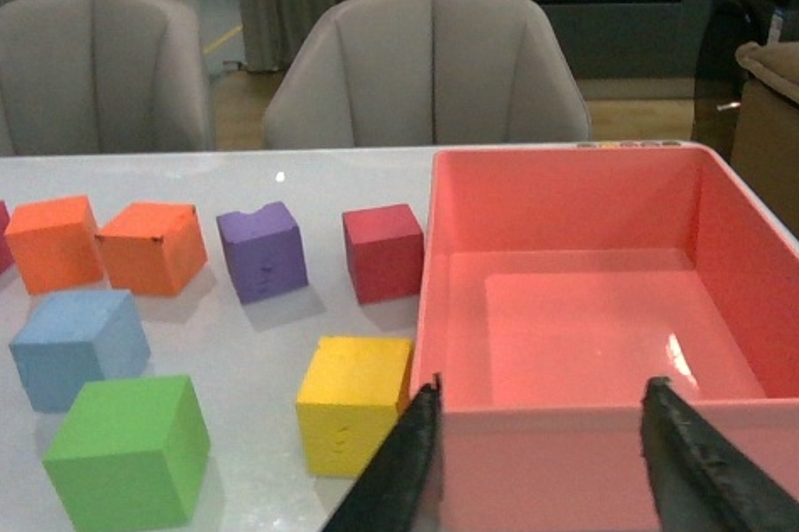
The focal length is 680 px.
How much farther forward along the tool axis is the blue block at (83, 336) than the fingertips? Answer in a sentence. The approach depth from the fingertips to the blue block at (83, 336) is about 27.2 cm.
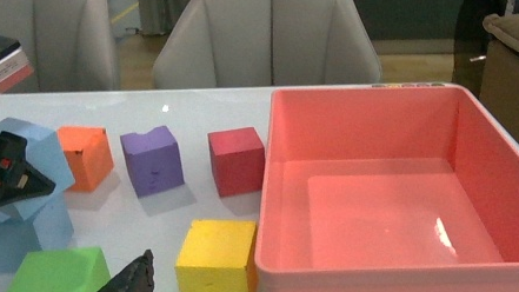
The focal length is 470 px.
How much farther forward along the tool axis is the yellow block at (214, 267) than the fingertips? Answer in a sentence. The approach depth from the fingertips to the yellow block at (214, 267) is about 20.8 cm.
